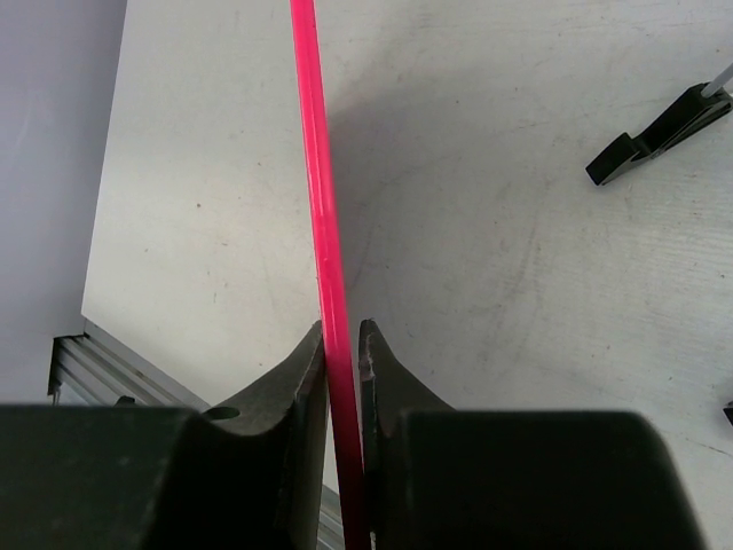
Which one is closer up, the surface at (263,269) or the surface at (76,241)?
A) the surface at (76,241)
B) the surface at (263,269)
B) the surface at (263,269)
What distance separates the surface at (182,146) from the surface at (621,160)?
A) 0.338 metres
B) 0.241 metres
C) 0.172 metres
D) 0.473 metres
D) 0.473 metres
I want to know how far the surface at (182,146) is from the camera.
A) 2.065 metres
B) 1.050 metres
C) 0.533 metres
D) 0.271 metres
C) 0.533 metres
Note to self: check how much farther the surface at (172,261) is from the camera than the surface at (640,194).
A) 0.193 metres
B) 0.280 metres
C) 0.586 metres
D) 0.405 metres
B) 0.280 metres
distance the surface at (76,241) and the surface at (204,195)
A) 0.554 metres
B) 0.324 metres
B) 0.324 metres
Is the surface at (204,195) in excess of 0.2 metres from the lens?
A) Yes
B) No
A) Yes
